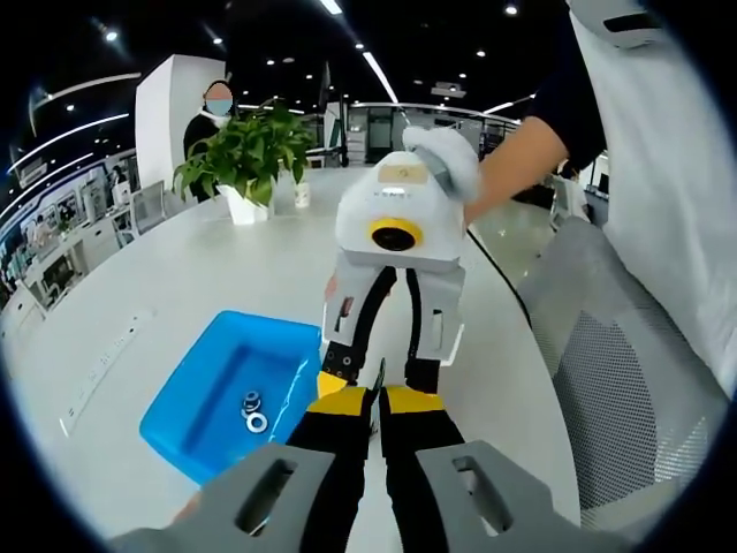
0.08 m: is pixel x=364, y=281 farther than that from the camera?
Yes.
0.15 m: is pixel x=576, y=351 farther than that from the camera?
Yes.
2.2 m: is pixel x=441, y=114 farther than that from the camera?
Yes.
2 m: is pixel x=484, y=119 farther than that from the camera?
Yes.
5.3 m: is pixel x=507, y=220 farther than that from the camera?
No.
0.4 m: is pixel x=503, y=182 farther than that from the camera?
No.
